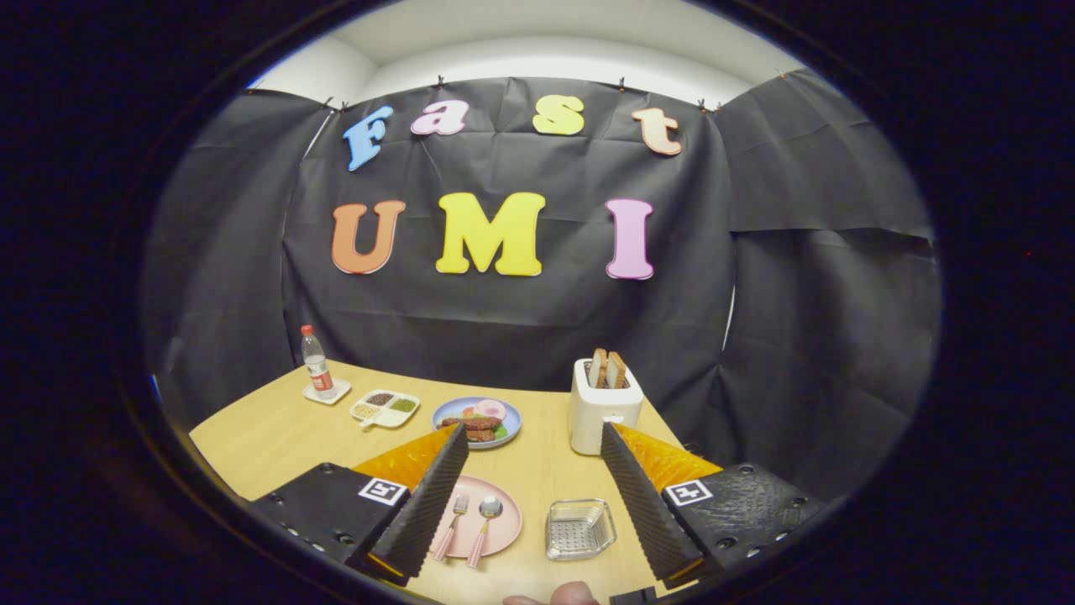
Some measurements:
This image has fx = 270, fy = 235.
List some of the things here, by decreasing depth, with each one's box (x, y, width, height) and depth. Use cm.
1. colorful foam letter: [606, 199, 48, 81], 84.8 cm
2. colorful foam letter: [436, 192, 109, 84], 82.2 cm
3. colorful foam letter: [632, 108, 50, 47], 77.9 cm
4. colorful foam letter: [331, 200, 75, 74], 76.6 cm
5. colorful foam letter: [532, 95, 53, 40], 76.5 cm
6. blue plate: [432, 397, 90, 53], 59.5 cm
7. bread slice: [587, 348, 21, 40], 52.7 cm
8. bread slice: [606, 351, 20, 38], 51.7 cm
9. white divided sauce dish: [350, 390, 70, 38], 49.2 cm
10. white toaster: [568, 359, 75, 96], 44.2 cm

